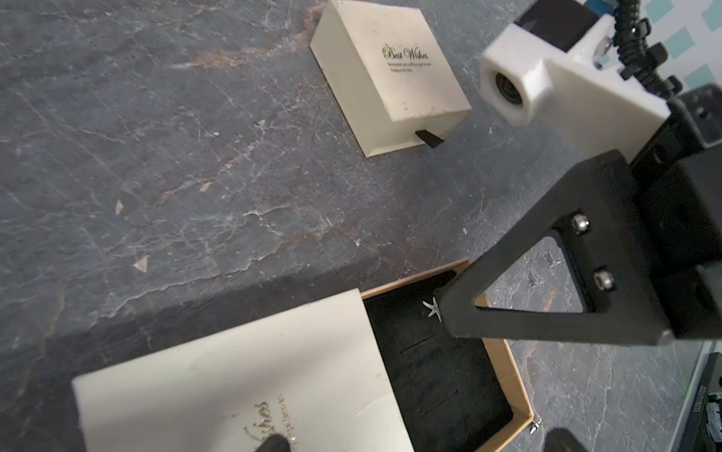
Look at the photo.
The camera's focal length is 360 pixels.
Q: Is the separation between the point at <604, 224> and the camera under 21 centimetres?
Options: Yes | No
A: Yes
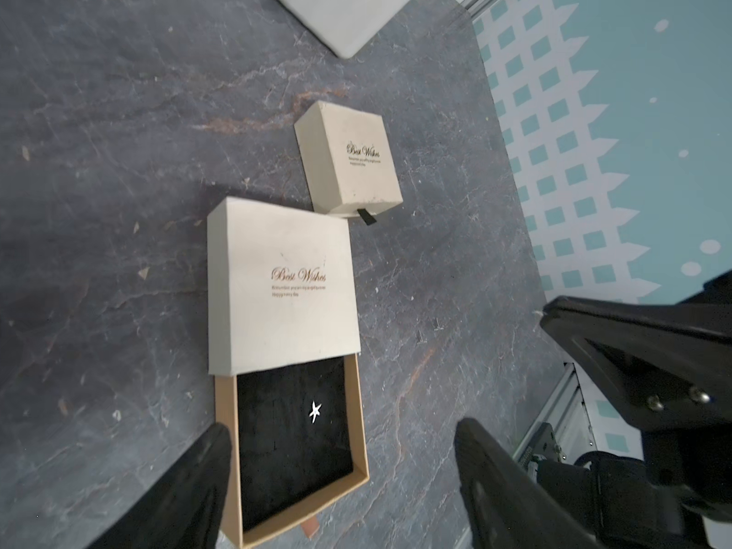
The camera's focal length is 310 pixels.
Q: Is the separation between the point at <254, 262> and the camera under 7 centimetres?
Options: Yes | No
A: No
